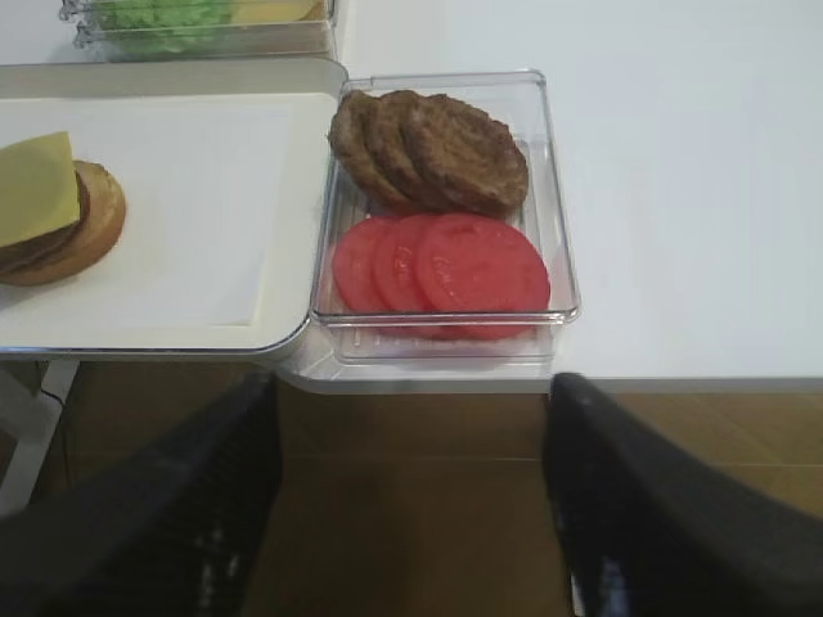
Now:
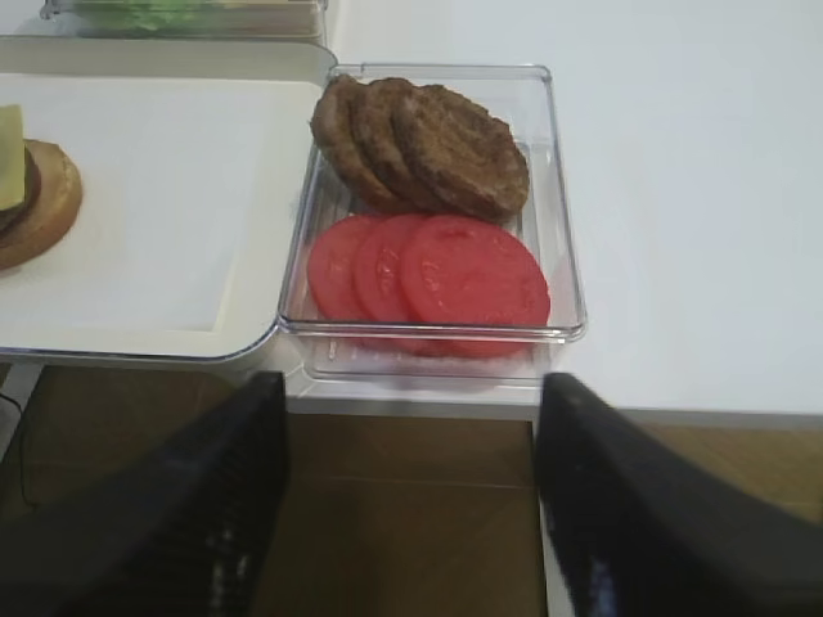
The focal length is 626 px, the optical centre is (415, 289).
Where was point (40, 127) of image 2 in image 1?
[82, 148]
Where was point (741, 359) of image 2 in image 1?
[723, 331]
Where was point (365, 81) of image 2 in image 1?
[375, 94]
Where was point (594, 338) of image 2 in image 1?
[590, 317]
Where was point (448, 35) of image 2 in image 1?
[449, 40]
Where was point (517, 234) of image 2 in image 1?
[519, 227]
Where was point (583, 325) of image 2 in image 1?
[577, 307]
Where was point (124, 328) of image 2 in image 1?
[173, 327]
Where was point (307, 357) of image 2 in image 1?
[336, 345]
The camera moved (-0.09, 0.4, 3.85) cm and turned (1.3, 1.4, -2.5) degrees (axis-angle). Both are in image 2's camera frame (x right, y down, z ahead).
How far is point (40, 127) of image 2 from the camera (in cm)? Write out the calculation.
Match in image 1: (82, 148)
Lens distortion: small
Corrected for the turn = (82, 148) rotated by (-1.3, -1.4, 2.5) degrees = (70, 146)
Parallax in x = 70 - 40 = 30 px
Pixels from centre = 70 - 415 = -345 px
Depth = (focal length * move right - pixels from centre * move ahead) / parallax = (626 * (-0.09) - (-345) * 3.85) / 30 = (-56.34 - (-1328.25)) / 30 = 1271.91 / 30 = 42.4 cm
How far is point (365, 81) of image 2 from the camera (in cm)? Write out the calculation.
Match in image 1: (375, 94)
Lens distortion: small
Corrected for the turn = (375, 94) rotated by (-1.3, -1.4, 2.5) degrees = (368, 107)
Parallax in y = 107 - 81 = 26 px
Pixels from centre = 107 - 289 = -182 px
Depth = (focal length * move down - pixels from centre * move ahead) / parallax = (626 * 0.4 - (-182) * 3.85) / 26 = (250.4 - (-700.7)) / 26 = 951.1 / 26 = 36.6 cm
